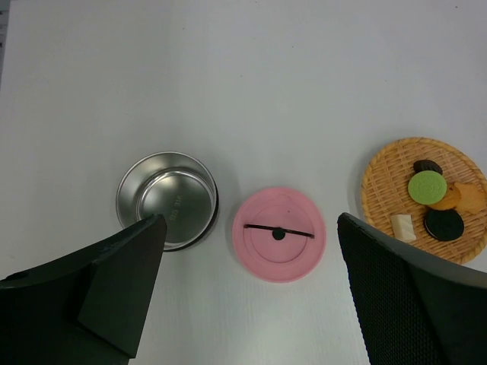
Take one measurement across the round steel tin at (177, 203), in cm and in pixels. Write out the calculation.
Physical size ~ 12.9 cm
Edges: (125, 173), (213, 224)
Apparent size = sqrt((213 - 125)**2 + (224 - 173)**2) = 102 px
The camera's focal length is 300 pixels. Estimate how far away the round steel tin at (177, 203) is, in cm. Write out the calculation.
Distance = focal length * physical size / apparent size = 300 * 12.9 / 102 = 37.9 cm
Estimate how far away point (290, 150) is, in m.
0.434
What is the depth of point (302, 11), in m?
0.502
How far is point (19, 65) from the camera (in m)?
0.475
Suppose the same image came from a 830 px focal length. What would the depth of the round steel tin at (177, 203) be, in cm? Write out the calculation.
Distance = focal length * physical size / apparent size = 830 * 12.9 / 102 = 105.0 cm
